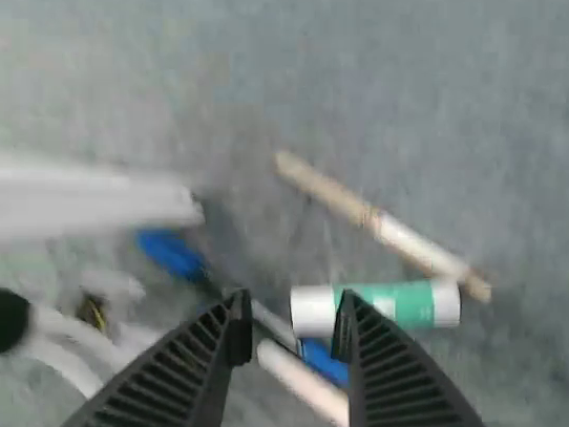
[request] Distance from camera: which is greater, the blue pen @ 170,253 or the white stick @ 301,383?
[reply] the blue pen
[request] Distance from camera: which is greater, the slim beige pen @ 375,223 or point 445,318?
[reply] the slim beige pen @ 375,223
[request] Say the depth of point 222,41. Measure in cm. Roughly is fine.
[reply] 35 centimeters
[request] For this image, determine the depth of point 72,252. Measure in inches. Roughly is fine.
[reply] 11 inches
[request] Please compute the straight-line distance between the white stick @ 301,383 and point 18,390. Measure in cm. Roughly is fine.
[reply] 15 centimeters
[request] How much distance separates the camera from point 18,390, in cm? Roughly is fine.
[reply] 26 centimeters
